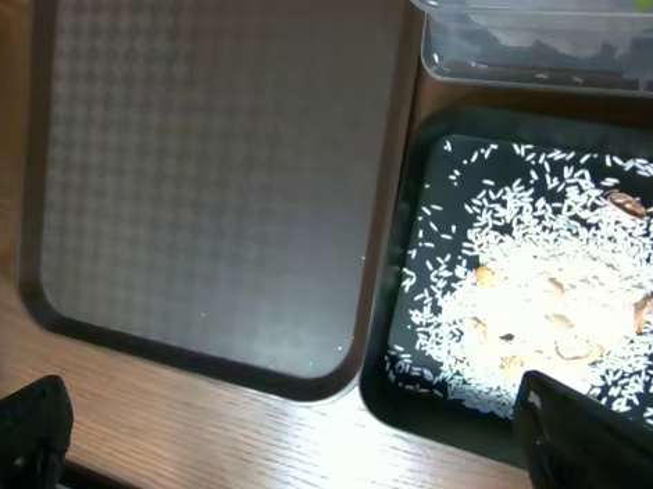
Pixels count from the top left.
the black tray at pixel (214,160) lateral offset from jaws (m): left by 0.051
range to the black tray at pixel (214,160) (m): 0.324
